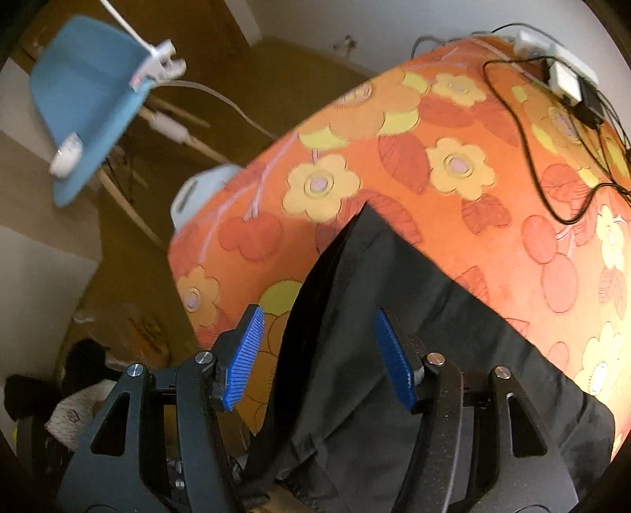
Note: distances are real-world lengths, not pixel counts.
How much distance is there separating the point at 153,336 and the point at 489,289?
859 mm

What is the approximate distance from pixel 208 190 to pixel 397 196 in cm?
33.8

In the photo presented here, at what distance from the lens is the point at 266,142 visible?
677 mm

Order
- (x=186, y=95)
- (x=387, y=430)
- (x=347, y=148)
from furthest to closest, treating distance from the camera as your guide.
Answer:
1. (x=186, y=95)
2. (x=347, y=148)
3. (x=387, y=430)

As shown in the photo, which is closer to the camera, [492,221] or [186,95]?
[492,221]

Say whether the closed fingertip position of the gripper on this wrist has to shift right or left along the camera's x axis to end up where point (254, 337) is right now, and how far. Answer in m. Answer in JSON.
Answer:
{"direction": "left", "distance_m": 0.028}

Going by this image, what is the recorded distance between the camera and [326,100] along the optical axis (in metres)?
0.67

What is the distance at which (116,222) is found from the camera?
2.756 feet

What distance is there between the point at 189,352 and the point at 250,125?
2.448ft

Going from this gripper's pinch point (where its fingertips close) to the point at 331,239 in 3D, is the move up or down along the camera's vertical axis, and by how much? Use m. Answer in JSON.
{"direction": "up", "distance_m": 0.042}

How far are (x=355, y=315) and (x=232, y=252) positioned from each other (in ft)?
0.37

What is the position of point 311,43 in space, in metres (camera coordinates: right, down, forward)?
(-0.019, -0.778, 0.681)

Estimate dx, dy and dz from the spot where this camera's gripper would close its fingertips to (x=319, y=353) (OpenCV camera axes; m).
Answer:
(0.001, 0.033, 0.019)

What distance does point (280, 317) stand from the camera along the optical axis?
0.17 meters

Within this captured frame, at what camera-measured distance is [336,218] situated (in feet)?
0.59

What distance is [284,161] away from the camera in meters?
0.21

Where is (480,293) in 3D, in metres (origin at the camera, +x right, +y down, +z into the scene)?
(0.113, 0.032, 0.136)

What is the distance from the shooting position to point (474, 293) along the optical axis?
13.7 cm

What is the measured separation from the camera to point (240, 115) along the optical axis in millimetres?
764

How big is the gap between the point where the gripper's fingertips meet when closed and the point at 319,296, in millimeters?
30

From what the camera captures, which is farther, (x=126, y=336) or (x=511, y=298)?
(x=126, y=336)

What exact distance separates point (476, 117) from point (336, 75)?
700 mm

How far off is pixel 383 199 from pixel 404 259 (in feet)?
0.16

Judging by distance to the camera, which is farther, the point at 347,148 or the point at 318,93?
the point at 318,93

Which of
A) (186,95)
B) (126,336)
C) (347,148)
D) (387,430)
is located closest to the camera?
(387,430)

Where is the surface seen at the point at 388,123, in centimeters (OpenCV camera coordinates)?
(6.7, -11.5, 19.8)

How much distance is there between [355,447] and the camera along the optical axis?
0.12m
